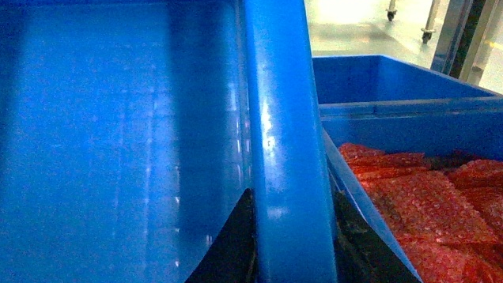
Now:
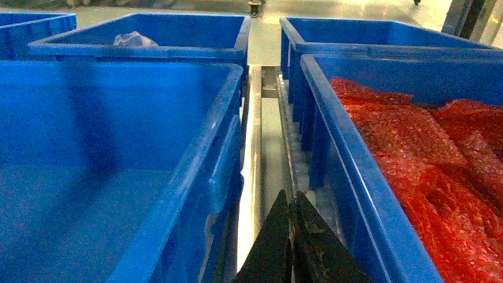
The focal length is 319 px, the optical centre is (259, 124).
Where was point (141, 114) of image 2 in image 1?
hidden
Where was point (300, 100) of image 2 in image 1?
hidden
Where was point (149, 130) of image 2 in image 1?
hidden
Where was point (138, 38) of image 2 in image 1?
hidden
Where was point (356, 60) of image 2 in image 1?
[363, 121]
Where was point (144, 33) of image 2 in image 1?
hidden
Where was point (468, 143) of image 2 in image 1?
[492, 210]
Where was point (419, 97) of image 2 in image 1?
[428, 150]
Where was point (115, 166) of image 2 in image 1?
hidden
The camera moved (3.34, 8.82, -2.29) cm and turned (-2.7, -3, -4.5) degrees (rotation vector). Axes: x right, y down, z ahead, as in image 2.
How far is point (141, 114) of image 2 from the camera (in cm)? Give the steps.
Match in image 1: hidden, so can't triangulate
Depth by eye ≈ 41.8 cm
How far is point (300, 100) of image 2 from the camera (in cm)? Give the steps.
Match in image 1: hidden, so can't triangulate
Depth by eye ≈ 57.8 cm
